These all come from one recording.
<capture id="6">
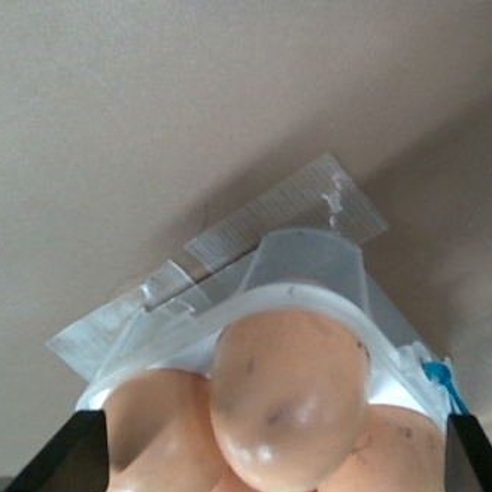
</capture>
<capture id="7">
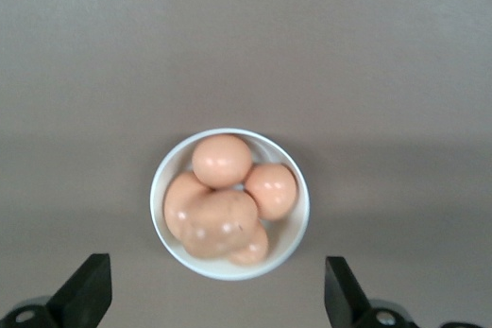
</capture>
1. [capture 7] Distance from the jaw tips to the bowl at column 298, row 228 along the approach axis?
113 mm
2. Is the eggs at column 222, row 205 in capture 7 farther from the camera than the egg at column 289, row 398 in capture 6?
Yep
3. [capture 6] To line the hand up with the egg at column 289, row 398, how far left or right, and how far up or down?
4 mm to the right / 22 mm up
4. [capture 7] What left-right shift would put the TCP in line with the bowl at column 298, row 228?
53 mm to the right
